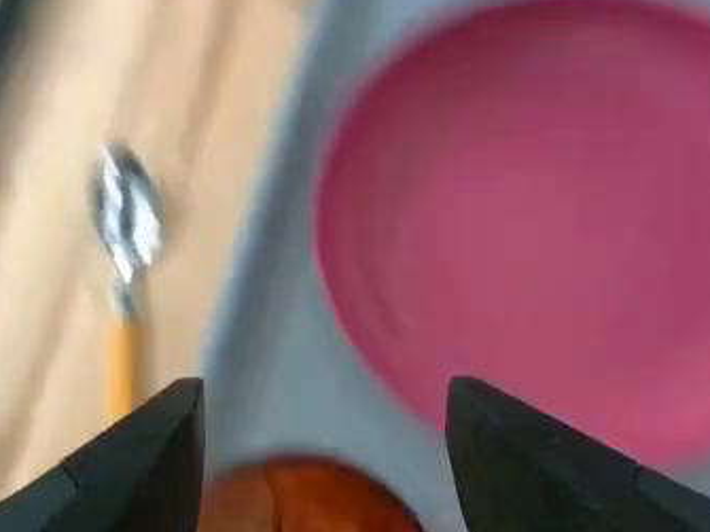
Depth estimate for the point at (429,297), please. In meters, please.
Estimated at 0.361 meters.

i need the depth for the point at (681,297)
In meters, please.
I'd estimate 0.360 meters.

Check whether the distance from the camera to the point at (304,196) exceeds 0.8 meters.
Nope

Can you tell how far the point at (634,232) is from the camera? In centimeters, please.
The depth is 36.7 centimeters.

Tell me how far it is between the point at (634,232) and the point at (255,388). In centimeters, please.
Somewhere around 21.1 centimeters.

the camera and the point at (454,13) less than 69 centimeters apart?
Yep

